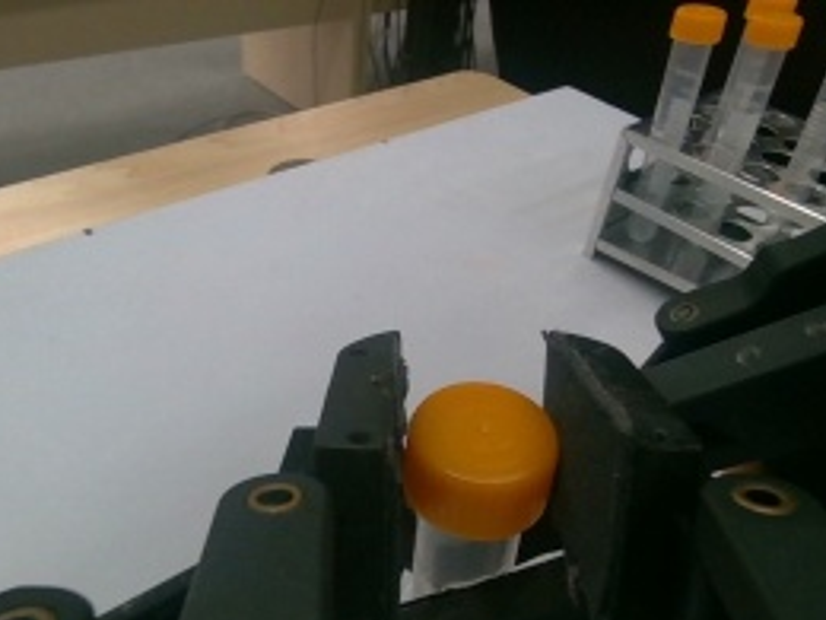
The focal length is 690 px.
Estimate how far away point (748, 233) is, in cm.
32.6
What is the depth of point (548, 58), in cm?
132.9
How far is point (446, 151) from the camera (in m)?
0.457
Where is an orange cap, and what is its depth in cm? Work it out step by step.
Pixel: (481, 453)
Edges: (464, 534), (494, 385)
Apparent span = sqrt((494 - 464)**2 + (534 - 385)**2) = 152 px
Real span ~ 2.0 cm
Distance from the camera = focal length * real span / apparent span = 690 * 2.0 / 152 = 9.1 cm
